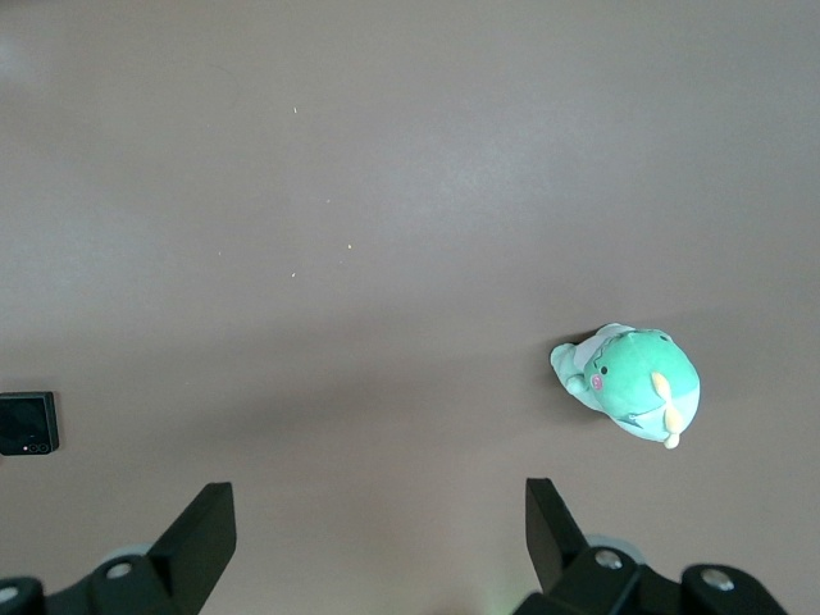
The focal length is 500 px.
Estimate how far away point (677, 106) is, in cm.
60.6
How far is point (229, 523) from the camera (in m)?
0.153
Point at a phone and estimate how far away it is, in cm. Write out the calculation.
Position in the image: (27, 424)
Edge pixels: (29, 392), (29, 455)
Span in pixels = 455 - 392 = 63 px
Real span ≈ 8.7 cm
Distance from the camera = focal length · real span / span in pixels = 500 · 8.7 / 63 = 69.0 cm
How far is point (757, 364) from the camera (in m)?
0.653
